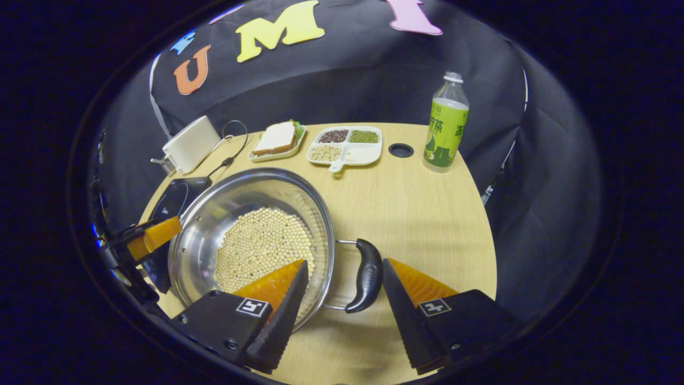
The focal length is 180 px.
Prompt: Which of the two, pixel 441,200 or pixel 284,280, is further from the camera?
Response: Pixel 441,200.

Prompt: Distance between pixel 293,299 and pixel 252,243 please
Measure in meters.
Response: 0.170 m.

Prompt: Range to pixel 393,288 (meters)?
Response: 0.104 m.

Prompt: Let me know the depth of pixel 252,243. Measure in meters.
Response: 0.223 m.

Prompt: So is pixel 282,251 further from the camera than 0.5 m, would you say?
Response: Nope.

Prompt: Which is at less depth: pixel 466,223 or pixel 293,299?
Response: Pixel 293,299.

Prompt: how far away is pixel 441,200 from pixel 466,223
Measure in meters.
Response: 0.060 m.

